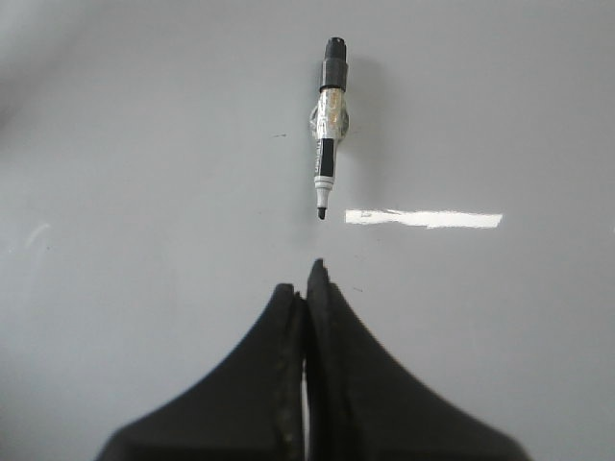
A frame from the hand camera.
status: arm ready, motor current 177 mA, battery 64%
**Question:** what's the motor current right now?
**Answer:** the motor current is 177 mA.

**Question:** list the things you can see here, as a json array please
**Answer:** ["marker", "round holder behind the marker", "pale board-like surface", "bright white strip", "dark gripper"]

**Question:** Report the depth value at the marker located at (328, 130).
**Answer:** About 34.1 centimetres.

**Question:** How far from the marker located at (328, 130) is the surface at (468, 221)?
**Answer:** About 12.7 centimetres.

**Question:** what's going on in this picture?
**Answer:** a black and white marker hangs upright against a pale, smooth surface, with a dark gripper reaching up from the bottom of the view.

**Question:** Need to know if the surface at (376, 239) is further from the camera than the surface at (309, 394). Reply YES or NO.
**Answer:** YES.

